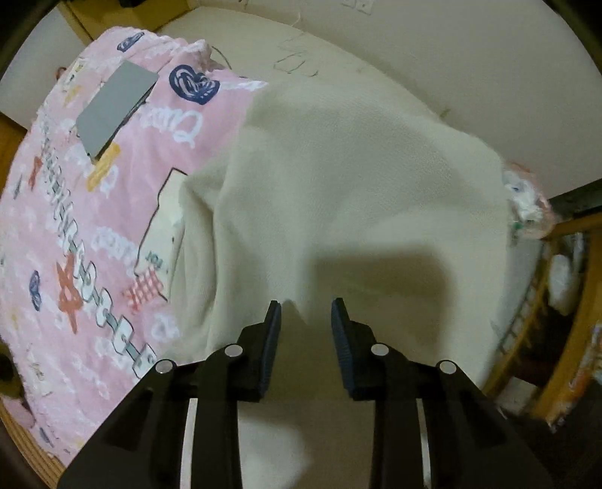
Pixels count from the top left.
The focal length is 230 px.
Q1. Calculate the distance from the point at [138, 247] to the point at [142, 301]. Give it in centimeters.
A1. roughly 8.1 centimeters

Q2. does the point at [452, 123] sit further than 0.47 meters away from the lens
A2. yes

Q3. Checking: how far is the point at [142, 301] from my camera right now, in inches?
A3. roughly 11.1 inches

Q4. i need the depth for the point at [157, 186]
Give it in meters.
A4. roughly 0.291 meters

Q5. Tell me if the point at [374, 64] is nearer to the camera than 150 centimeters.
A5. yes

